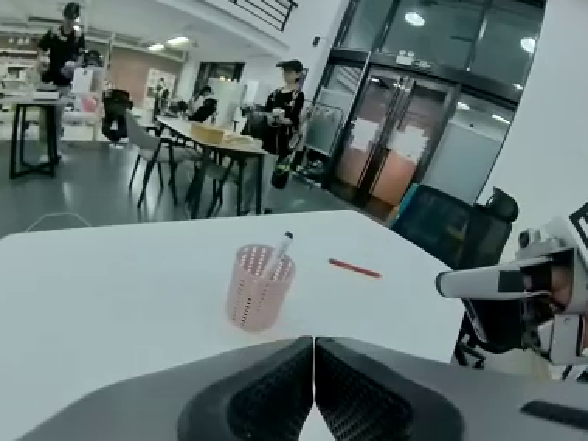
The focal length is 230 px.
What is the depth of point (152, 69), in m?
4.193
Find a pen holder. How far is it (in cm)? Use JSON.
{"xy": [256, 297], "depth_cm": 30.6}
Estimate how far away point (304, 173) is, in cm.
465.8
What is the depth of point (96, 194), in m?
1.736
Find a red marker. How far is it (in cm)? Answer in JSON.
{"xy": [332, 261], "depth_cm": 60.0}
